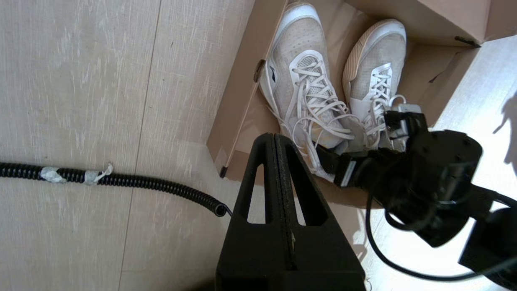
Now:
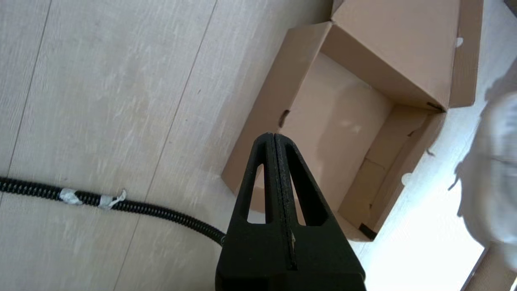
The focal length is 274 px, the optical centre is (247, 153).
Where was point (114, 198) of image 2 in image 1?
[99, 173]
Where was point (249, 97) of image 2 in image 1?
[233, 43]
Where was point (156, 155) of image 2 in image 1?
[137, 123]
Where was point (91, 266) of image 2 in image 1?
[93, 241]
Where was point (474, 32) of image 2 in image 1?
out of view
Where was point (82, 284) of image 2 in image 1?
[89, 259]
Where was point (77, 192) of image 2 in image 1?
[59, 170]
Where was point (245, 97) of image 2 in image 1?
[229, 44]
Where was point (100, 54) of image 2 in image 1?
[47, 11]
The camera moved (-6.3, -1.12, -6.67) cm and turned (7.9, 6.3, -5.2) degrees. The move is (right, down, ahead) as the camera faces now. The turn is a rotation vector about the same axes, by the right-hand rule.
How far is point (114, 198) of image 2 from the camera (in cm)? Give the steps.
Match in image 1: (99, 173)
Lens distortion: small
Without the rotation = (99, 173) rotated by (-7.9, -6.3, 5.2) degrees = (51, 198)
Disparity in x = 51 - 114 = -63 px
Pixels from centre = 51 - 247 = -196 px
Depth = (focal length * move right - pixels from centre * move ahead) / disparity = (274 * (-6.3) - (-196) * (-6.67)) / (-63) = (-1726.2 - 1307.32) / (-63) = -3033.52 / (-63) = 48.2 cm
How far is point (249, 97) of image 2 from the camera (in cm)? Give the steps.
Match in image 1: (233, 43)
Lens distortion: small
Without the rotation = (233, 43) rotated by (-7.9, -6.3, 5.2) degrees = (212, 82)
Disparity in x = 212 - 249 = -37 px
Pixels from centre = 212 - 247 = -35 px
Depth = (focal length * move right - pixels from centre * move ahead) / disparity = (274 * (-6.3) - (-35) * (-6.67)) / (-37) = (-1726.2 - 233.45) / (-37) = -1959.65 / (-37) = 53.0 cm
